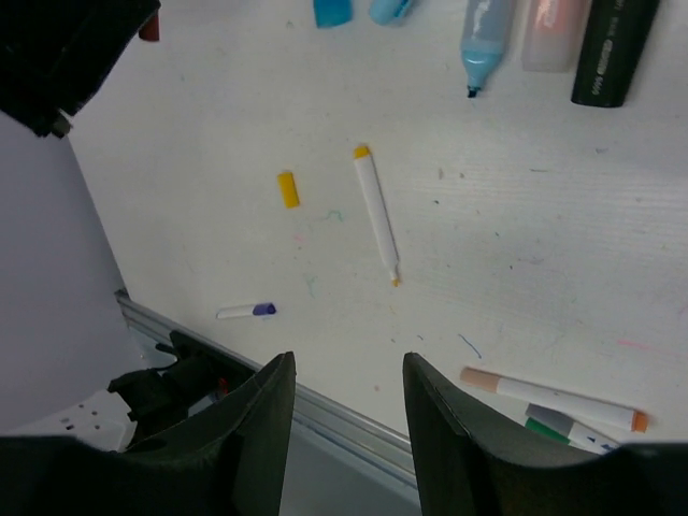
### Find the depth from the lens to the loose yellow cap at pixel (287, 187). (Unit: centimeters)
About 37.3 cm

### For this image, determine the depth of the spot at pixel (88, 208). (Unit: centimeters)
About 72.5 cm

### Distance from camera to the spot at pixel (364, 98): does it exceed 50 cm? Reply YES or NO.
NO

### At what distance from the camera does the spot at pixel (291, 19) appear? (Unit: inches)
About 12.1 in

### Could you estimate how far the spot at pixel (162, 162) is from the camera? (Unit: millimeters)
About 508 mm

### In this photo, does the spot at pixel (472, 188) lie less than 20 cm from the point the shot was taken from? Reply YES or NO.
NO

